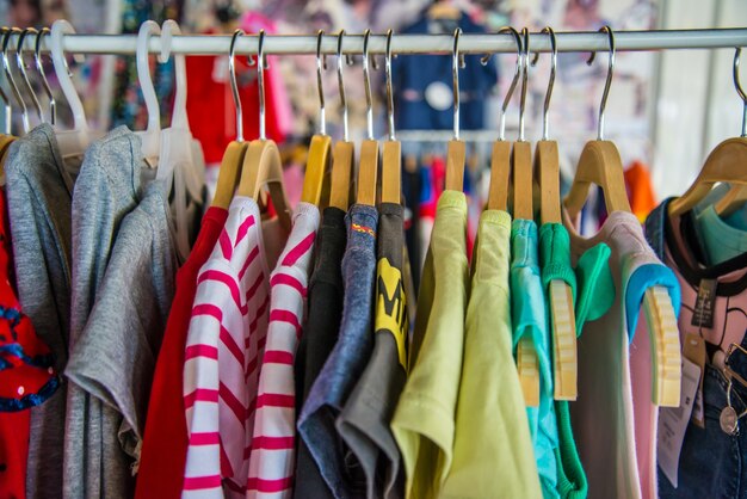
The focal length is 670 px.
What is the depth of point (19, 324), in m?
0.356
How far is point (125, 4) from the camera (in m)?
1.007
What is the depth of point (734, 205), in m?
0.462
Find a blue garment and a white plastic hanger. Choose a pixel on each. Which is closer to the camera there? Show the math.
Blue garment: at (440, 73), depth ≈ 106.1 cm
White plastic hanger: at (179, 155), depth ≈ 45.8 cm
Depths: 45.8 < 106.1
Closer: white plastic hanger
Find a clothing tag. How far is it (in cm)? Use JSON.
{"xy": [677, 423], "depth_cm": 45.3}
